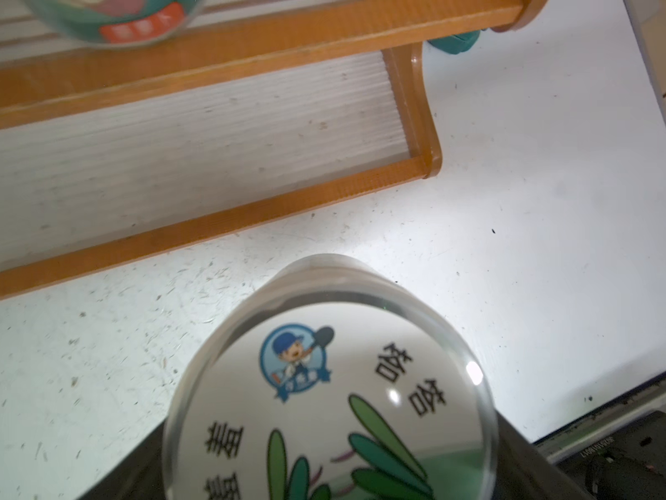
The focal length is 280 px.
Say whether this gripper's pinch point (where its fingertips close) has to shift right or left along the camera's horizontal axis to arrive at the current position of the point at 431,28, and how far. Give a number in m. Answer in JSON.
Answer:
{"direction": "right", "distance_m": 0.048}

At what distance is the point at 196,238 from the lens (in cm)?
25.3

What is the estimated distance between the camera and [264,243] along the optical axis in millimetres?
276

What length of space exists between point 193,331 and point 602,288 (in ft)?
1.463

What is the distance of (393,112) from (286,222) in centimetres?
15.9

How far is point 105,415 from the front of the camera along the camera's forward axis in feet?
0.827

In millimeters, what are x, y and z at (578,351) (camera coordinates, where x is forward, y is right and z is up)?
(311, 277, -107)

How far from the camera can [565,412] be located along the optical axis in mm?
305

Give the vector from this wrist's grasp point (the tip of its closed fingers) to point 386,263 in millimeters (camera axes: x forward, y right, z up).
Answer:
(193, 54, 37)

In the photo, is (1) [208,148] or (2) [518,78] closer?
(1) [208,148]

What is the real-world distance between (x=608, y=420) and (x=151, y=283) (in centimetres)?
50.0

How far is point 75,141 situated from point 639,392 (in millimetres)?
642

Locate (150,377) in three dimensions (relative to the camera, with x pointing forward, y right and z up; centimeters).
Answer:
(25.8, -16.7, -10.9)

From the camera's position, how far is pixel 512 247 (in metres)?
0.307

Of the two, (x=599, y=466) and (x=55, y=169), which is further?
(x=599, y=466)

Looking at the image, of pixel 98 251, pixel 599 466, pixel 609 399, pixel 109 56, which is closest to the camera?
pixel 109 56

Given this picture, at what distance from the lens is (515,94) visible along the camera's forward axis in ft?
1.039

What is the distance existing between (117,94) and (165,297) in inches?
7.43

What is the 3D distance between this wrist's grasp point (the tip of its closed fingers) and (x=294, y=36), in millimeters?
146

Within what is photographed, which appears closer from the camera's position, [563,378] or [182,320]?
[182,320]

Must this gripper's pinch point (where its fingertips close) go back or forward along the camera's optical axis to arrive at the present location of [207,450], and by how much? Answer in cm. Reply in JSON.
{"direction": "back", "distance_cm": 3.2}

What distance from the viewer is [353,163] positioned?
289 mm

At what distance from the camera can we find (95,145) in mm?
261

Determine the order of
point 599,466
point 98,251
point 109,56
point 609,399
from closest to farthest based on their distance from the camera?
1. point 109,56
2. point 98,251
3. point 599,466
4. point 609,399

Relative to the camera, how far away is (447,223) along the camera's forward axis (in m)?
0.299

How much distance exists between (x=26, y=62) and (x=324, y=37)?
0.401ft

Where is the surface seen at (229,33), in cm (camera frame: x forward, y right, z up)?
(12.4, -4.6, 9.0)
